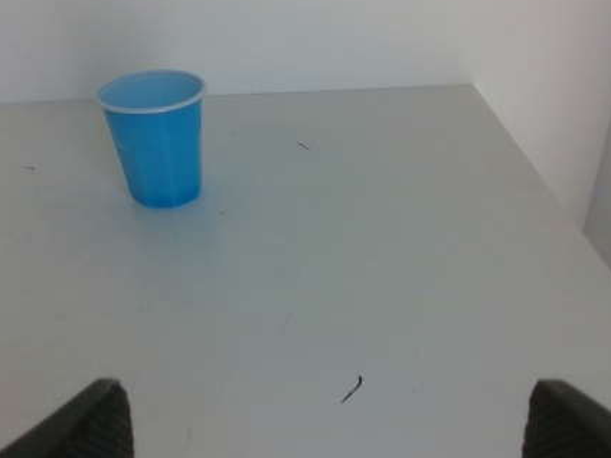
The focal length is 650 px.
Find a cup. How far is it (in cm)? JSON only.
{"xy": [157, 147], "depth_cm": 42.9}
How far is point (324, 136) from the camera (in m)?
0.55
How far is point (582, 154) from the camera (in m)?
0.70
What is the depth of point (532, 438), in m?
0.12
